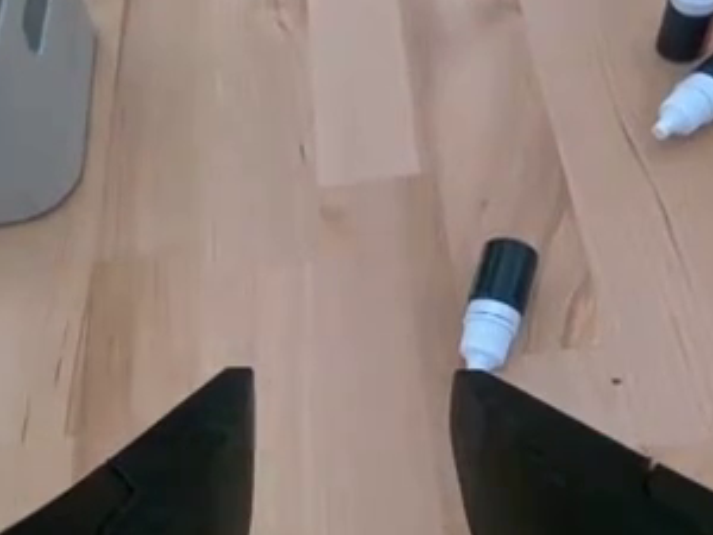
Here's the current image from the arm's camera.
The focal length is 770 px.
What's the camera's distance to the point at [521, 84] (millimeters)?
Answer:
approx. 318 millimeters
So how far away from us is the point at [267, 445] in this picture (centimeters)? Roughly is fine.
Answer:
approx. 26 centimeters
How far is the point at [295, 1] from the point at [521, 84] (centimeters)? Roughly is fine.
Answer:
approx. 12 centimeters
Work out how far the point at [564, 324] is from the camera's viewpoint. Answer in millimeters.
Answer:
approx. 265 millimeters
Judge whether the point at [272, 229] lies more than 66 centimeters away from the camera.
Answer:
no
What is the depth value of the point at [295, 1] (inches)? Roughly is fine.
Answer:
approx. 14 inches
